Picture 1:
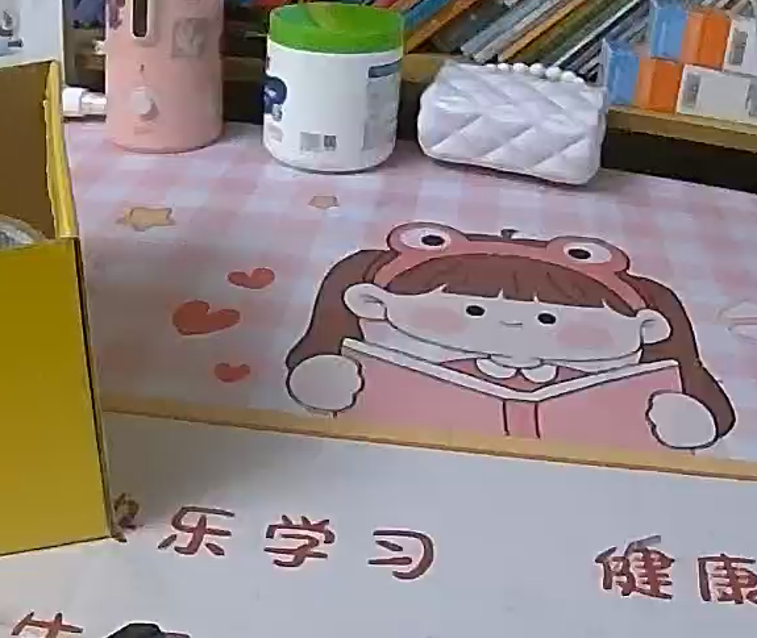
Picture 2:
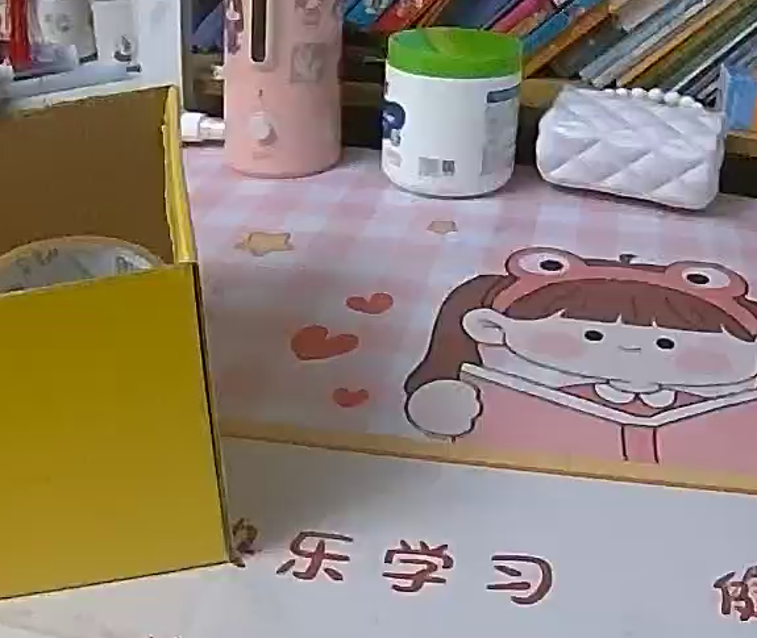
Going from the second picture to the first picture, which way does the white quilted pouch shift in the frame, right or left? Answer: left
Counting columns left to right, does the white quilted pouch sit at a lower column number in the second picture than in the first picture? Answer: no
